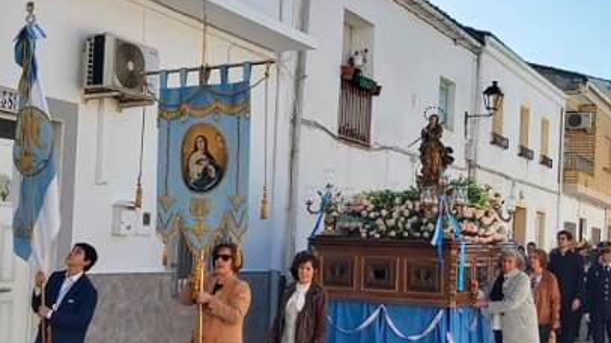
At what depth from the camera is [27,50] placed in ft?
20.5

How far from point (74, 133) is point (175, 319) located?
2595 mm

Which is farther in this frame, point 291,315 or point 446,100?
point 446,100

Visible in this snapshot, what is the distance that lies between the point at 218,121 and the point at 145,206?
2.84 m

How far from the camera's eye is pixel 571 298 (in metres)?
12.2

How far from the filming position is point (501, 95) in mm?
18293

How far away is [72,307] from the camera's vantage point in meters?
6.36

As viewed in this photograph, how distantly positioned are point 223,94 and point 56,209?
1927 mm

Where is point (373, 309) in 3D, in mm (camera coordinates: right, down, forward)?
(742, 1496, 9290)

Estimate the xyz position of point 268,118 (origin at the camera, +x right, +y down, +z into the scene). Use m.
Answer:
(-0.52, -0.75, 12.02)

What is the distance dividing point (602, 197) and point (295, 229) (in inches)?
802

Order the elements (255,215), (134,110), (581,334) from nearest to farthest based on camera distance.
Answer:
(134,110) < (255,215) < (581,334)

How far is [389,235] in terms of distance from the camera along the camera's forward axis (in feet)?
31.0

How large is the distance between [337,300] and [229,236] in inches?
120

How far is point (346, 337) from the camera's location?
30.8 ft

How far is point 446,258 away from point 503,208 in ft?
5.43

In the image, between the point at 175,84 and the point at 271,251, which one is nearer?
the point at 175,84

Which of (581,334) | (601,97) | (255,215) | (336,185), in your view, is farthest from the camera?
(601,97)

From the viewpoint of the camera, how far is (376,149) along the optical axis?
49.9ft

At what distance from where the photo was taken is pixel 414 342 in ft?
29.7

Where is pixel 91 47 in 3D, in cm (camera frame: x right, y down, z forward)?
(-220, -128, 876)

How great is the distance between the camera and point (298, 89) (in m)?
12.7

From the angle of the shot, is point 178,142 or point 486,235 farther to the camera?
point 486,235
